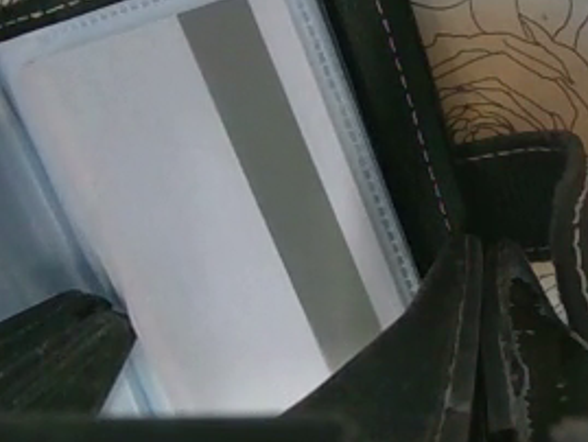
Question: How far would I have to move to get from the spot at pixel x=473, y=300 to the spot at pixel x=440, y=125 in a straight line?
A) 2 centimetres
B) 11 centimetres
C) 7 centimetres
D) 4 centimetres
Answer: D

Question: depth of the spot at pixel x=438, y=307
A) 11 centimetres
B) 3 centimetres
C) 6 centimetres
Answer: A

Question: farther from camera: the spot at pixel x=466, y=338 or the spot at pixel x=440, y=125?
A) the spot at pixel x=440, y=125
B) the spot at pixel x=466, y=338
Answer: A

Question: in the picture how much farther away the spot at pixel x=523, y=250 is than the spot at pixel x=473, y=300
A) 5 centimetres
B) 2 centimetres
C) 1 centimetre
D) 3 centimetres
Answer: D

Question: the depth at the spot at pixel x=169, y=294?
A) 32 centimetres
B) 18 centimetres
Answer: B

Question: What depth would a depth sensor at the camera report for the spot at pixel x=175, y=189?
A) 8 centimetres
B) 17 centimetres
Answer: B

